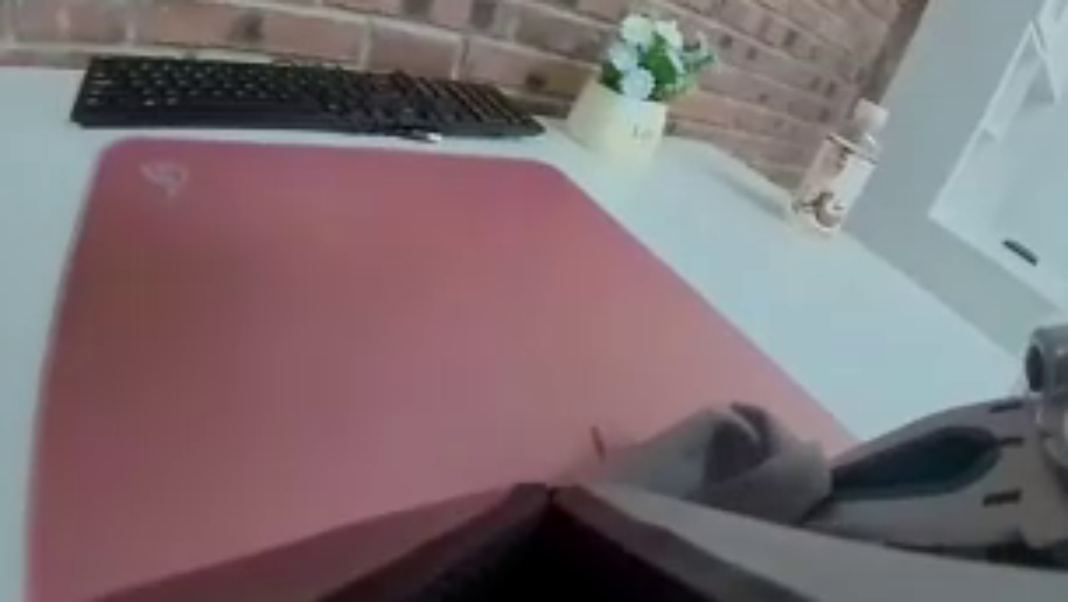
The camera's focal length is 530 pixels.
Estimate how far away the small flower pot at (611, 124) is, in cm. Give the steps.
Real size ≈ 11.9 cm
Edges: (571, 110), (660, 140)
Size in pixels = √((660 − 571)² + (140 − 110)²) = 94 px
Depth = focal length × real size ÷ size in pixels = 530 × 11.9 ÷ 94 = 67.1 cm
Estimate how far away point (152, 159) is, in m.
0.311
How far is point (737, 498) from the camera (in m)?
0.180
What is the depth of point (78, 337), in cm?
18.2
